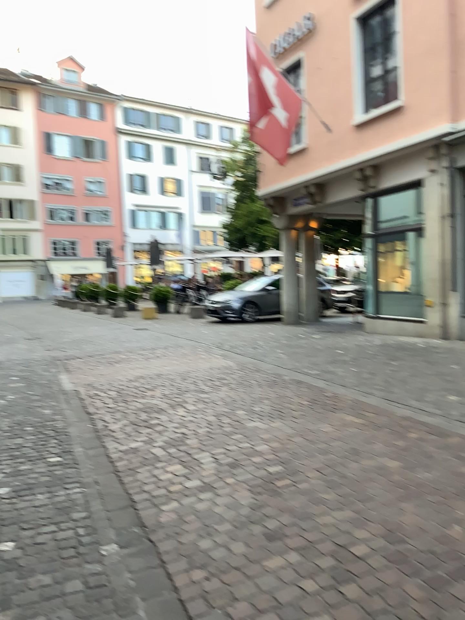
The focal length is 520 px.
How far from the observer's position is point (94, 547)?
2613mm

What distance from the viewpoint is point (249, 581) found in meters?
2.22

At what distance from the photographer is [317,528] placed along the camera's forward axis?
2621 mm

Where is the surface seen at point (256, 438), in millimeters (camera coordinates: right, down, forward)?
(203, 1086, 4141)

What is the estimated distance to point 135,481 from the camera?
344 centimetres

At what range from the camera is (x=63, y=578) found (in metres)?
2.33

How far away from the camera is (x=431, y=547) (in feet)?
7.80

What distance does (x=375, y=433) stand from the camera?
4.11m

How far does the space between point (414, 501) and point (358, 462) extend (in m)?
0.65

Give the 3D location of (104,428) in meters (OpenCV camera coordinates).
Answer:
(-1.17, 1.15, 4.73)

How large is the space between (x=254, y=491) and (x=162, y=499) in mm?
562

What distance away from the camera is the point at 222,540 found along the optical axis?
2.58m

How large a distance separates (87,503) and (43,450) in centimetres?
123

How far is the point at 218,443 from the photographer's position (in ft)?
13.4

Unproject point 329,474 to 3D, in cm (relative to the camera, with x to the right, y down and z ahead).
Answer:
(63, 110, 330)
